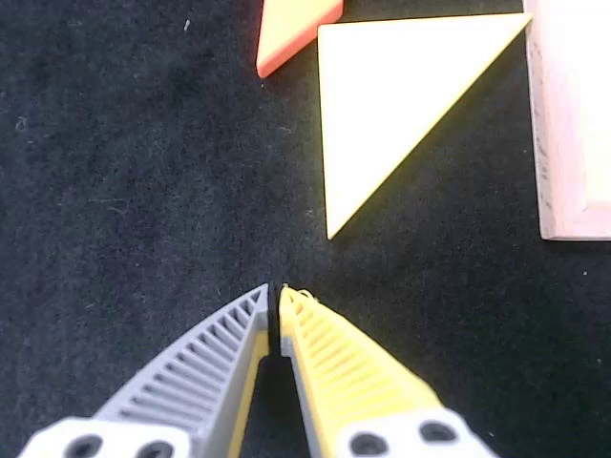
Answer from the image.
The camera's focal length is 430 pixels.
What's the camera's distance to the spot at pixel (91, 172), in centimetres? ~14.4 cm
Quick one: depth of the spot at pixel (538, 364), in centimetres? ~13.3 cm
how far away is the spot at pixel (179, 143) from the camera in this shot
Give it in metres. ~0.144 m
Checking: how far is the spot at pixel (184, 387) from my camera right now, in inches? ~3.4 in
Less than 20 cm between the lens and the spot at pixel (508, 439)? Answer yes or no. yes
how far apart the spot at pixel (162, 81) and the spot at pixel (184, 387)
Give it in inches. ~4.1 in
